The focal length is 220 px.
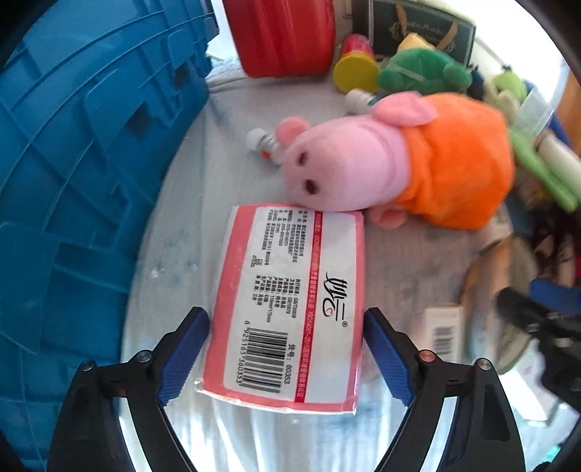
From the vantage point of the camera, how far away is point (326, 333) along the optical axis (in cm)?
9.4

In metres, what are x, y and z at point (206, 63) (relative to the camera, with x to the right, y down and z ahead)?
(-0.107, -0.244, 0.205)

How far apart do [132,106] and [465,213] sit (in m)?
0.26

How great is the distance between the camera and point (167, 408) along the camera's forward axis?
123 millimetres

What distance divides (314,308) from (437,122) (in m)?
0.12

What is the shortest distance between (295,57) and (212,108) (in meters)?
0.15

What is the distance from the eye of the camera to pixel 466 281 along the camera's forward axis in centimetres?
13.5

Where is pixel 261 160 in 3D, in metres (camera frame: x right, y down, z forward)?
(-0.025, -0.086, 0.208)

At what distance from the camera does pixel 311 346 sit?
9.1 cm

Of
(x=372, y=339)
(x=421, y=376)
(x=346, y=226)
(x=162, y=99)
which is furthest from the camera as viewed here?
(x=162, y=99)

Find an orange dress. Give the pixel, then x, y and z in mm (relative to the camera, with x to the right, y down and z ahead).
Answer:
(455, 162), at (101, -51, 98)

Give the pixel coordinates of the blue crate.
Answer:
[80,163]

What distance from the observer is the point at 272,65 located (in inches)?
9.86

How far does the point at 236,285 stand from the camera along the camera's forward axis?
10.7 centimetres

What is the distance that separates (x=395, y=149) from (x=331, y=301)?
0.09 metres

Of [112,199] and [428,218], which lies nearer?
[112,199]

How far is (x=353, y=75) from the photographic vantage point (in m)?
0.23

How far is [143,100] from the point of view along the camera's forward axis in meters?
0.12

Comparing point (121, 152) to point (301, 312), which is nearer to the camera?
point (301, 312)

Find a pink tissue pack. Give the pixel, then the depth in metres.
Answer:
(290, 301), 0.101 metres
